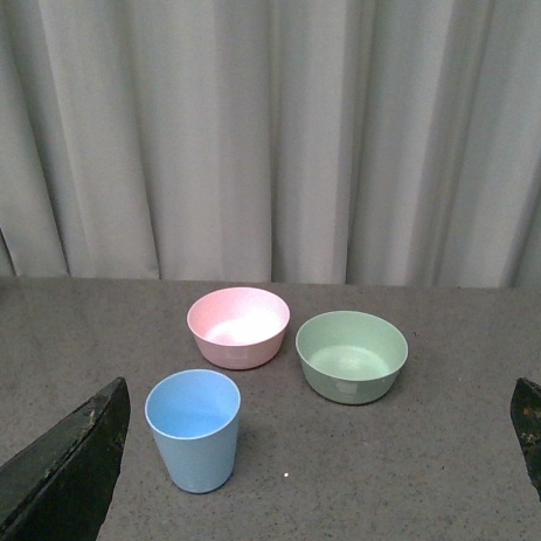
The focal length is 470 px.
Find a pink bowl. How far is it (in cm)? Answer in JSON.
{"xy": [237, 324], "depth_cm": 59.9}
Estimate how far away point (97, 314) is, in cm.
63.3
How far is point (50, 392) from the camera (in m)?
0.503
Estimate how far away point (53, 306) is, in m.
0.651
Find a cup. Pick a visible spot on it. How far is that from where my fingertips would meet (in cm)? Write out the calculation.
Where the fingertips would meet: pixel (309, 390), depth ~ 10.0 cm
Cup: pixel (193, 408), depth ~ 41.6 cm
Ahead = object depth - fingertip depth = 41.6 - 10.0 = 31.6 cm
Right of the fingertips ~ -7.9 cm
Down from the fingertips ~ 8.7 cm
Total distance = sqrt(ahead**2 + right**2 + down**2) = sqrt(31.6**2 + (-7.9)**2 + 8.7**2) = 33.7 cm
